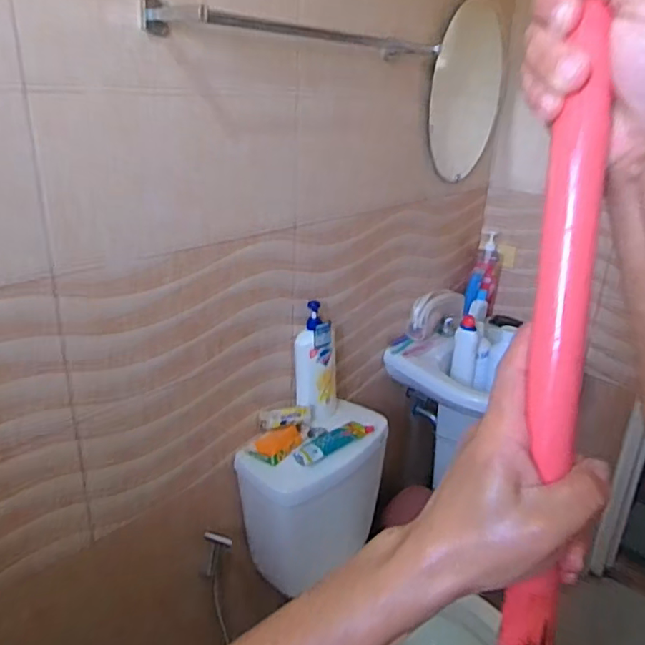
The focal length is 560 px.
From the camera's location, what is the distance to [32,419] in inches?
34.01

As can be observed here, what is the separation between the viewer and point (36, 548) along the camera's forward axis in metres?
0.95

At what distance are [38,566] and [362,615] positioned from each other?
2.981ft

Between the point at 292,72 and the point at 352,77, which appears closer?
the point at 292,72

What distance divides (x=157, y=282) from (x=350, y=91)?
578 millimetres

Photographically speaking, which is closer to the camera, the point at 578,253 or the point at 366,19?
the point at 578,253

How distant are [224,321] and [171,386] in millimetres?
159

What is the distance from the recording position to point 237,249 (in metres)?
1.07

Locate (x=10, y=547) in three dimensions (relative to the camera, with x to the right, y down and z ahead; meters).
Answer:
(-0.506, 0.365, 0.914)

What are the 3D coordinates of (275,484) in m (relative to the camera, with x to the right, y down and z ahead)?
(-0.096, 0.331, 1.151)

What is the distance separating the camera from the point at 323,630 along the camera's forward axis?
26.9 cm

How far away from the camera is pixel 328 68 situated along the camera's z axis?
1.11 meters

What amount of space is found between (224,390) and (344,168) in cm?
54.4

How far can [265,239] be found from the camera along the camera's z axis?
112.0 centimetres

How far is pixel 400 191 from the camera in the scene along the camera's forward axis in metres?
1.39

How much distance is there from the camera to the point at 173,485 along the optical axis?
3.653 ft

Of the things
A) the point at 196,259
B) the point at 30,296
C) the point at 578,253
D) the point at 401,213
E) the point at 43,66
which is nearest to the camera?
the point at 578,253

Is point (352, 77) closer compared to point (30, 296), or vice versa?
point (30, 296)

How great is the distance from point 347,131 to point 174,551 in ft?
3.13

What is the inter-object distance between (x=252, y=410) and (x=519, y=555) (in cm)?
100.6

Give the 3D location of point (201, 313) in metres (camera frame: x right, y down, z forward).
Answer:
(-0.224, -0.017, 1.042)

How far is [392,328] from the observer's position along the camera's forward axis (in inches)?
61.25

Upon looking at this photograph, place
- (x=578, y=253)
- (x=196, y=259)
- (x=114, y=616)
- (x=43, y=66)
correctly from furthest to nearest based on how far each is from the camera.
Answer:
1. (x=114, y=616)
2. (x=196, y=259)
3. (x=43, y=66)
4. (x=578, y=253)
